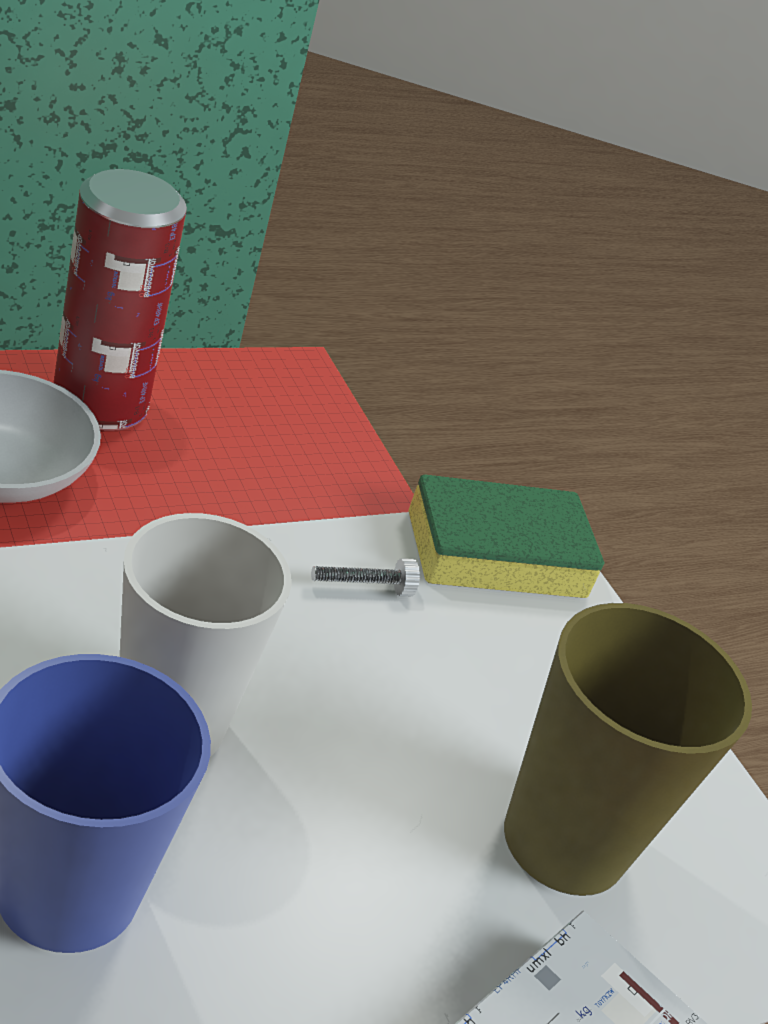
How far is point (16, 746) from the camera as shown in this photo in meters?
0.506

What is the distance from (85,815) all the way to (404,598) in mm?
225

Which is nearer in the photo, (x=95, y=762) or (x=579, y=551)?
(x=95, y=762)

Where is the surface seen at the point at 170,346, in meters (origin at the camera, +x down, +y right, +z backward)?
(-0.121, -0.156, -1.021)

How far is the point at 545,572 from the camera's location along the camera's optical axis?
0.737 metres

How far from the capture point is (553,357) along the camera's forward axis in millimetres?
2368

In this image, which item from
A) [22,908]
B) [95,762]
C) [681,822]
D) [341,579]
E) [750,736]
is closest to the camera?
[22,908]

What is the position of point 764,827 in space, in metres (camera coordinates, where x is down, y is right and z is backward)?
(0.149, 0.179, -0.659)

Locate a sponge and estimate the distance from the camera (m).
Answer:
(504,537), 0.734 m

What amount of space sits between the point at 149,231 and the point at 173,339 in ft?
1.103

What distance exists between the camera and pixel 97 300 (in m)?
0.707

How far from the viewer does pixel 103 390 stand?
73.9cm

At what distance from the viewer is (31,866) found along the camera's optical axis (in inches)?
18.79

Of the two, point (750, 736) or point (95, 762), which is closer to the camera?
point (95, 762)

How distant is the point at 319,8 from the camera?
3.087 metres

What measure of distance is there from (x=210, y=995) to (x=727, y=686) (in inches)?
9.34

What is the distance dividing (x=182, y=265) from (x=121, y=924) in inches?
22.24

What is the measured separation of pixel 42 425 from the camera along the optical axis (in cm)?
73.7
